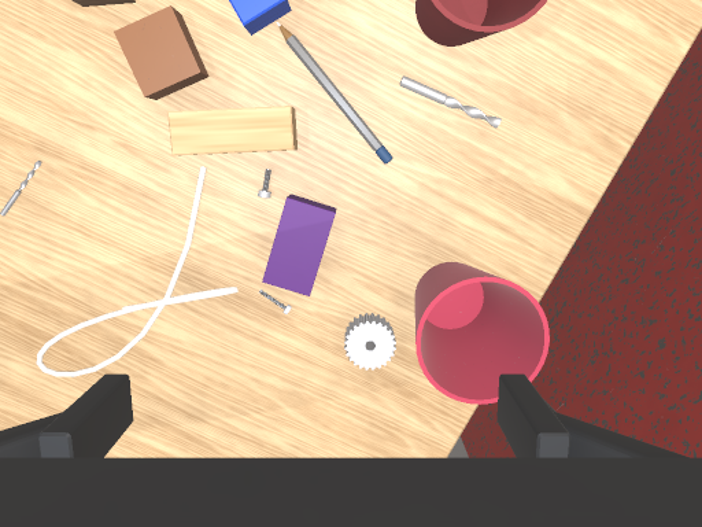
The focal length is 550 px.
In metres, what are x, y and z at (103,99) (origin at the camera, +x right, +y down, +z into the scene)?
(-0.182, -0.120, 0.405)

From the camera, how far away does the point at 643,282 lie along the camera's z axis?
2.425 feet

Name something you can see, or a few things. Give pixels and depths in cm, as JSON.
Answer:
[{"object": "gear", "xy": [365, 349], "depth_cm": 42.3}, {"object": "bolt", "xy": [265, 187], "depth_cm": 41.3}, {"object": "pencil", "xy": [336, 95], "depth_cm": 39.9}, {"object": "cup", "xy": [476, 331], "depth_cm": 42.1}, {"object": "block", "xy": [299, 244], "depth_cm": 39.5}]

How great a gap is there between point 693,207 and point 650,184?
13.0 centimetres

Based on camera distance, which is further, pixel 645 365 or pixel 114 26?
pixel 645 365

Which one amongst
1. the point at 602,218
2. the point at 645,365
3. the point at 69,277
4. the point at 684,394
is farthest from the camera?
the point at 602,218

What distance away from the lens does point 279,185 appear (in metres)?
0.419

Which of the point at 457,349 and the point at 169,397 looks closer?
the point at 457,349

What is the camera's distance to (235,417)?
1.498ft

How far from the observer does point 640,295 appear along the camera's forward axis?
73.1 centimetres

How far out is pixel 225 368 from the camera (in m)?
0.448

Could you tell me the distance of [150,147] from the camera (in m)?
0.412

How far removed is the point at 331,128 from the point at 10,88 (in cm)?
23.6

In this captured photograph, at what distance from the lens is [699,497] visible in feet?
0.201

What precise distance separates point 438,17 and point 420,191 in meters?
0.138

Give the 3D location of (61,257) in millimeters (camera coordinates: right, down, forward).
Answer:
(-225, -5, 428)

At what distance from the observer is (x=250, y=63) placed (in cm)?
40.1

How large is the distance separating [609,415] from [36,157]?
671mm
